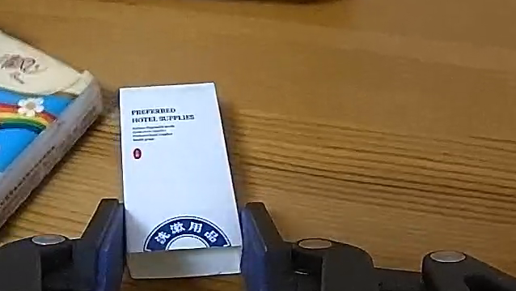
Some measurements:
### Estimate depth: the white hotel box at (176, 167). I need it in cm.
15.6 centimeters

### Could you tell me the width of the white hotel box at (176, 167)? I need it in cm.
2.8 centimeters

